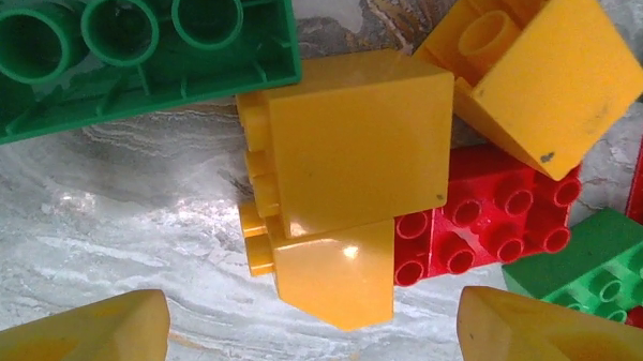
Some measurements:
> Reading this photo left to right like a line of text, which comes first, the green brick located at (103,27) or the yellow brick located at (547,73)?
the green brick
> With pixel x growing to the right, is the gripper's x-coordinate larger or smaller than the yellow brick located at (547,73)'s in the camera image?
smaller
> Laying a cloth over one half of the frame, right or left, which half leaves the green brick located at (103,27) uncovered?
right
